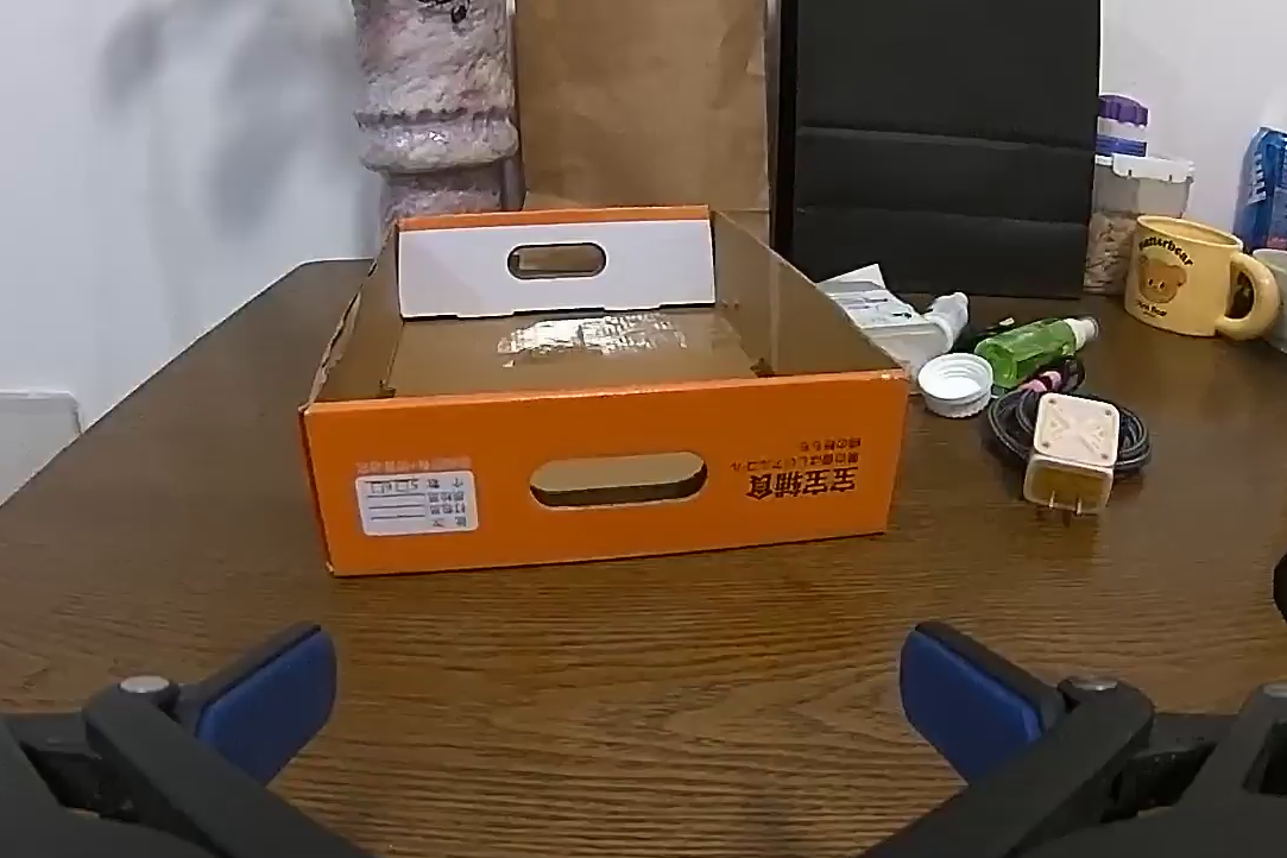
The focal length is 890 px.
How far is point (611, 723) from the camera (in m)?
0.263
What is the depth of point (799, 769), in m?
0.244
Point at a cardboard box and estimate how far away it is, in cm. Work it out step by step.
Position in the image: (661, 436)
Endpoints: (309, 403), (894, 361)
Apparent span = √((894 - 309)² + (403 - 361)²) = 587 px
True span ≈ 22.9 cm
Depth = focal length × true span / apparent span = 890 × 22.9 / 587 = 34.7 cm
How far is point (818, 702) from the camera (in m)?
0.270
